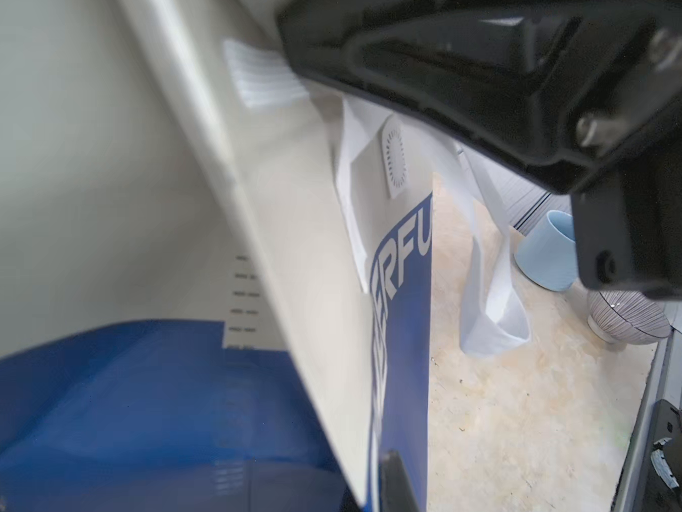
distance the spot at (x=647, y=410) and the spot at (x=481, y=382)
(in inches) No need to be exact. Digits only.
9
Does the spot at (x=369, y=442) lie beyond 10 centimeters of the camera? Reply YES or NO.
NO
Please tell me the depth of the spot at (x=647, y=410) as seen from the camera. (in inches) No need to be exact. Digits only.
15
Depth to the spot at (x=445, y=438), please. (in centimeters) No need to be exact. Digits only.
30
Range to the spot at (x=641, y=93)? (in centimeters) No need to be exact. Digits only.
6
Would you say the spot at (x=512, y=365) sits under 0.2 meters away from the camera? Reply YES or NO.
NO
